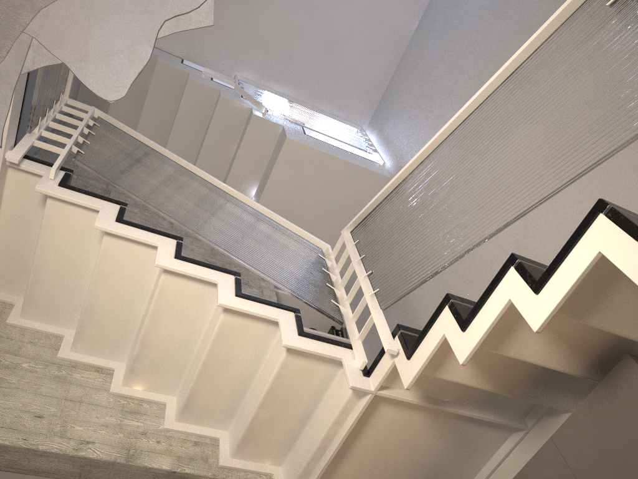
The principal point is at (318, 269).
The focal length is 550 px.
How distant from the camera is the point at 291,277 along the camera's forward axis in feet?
9.12

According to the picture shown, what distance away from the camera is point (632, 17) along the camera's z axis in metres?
1.53

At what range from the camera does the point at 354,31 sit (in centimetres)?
541

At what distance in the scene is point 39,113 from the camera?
9.14 ft

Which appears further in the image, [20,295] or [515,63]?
[20,295]

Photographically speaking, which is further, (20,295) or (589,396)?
(20,295)

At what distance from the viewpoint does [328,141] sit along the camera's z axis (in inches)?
280

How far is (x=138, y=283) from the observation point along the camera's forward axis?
276 centimetres

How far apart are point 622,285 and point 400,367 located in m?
0.90

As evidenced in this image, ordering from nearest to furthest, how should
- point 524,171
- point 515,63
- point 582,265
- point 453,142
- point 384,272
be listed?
point 582,265 → point 524,171 → point 515,63 → point 453,142 → point 384,272

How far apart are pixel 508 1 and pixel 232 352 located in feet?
10.7

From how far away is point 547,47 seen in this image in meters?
1.85

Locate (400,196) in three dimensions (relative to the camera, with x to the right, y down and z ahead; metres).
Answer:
(0.38, -0.34, 2.54)

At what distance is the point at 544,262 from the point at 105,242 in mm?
2232

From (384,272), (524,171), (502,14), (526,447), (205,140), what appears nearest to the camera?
(524,171)

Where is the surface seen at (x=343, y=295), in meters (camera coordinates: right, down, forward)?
(0.13, 0.13, 2.82)

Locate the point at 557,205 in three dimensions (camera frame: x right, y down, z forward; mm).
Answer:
(1280, -345, 2956)

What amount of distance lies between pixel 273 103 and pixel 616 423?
4183 mm

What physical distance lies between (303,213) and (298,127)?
2.59 feet

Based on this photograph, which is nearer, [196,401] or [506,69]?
[506,69]

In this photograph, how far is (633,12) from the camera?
1537 millimetres

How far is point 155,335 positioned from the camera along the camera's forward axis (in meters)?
2.74

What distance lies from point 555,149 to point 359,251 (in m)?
1.26
